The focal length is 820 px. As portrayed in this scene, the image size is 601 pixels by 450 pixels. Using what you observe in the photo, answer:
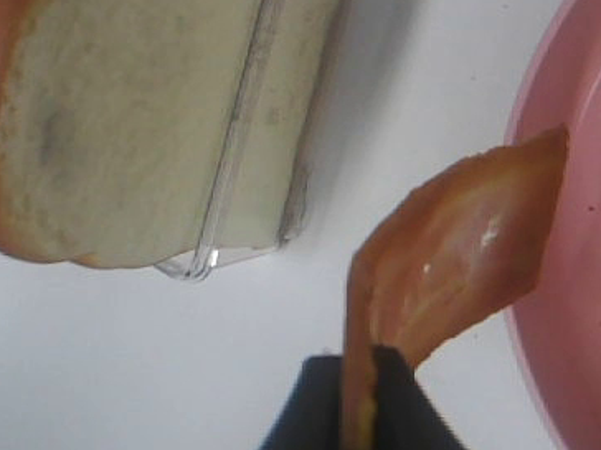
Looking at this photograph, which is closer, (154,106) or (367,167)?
(154,106)

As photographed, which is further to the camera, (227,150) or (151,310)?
(151,310)

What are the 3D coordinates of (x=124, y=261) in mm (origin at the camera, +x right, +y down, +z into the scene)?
(-52, 11, 250)

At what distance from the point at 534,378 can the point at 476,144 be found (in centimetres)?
8.3

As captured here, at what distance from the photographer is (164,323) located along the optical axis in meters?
0.364

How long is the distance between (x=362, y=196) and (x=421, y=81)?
0.047m

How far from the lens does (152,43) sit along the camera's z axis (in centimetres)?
22.7

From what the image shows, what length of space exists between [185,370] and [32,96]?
17.9 cm

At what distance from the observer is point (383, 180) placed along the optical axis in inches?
11.44

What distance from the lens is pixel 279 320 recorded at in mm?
322

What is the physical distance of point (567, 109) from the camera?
0.232 metres

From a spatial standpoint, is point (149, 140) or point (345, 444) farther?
point (149, 140)

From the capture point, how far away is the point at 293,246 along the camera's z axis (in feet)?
1.043

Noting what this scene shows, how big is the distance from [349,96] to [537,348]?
11.9cm

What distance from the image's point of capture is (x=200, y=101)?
0.251m

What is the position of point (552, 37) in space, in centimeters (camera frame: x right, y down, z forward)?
(6.8, -5.1, 22.0)

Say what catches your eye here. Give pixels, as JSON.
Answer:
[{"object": "bacon strip", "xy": [461, 253]}]

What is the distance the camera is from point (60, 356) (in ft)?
1.342
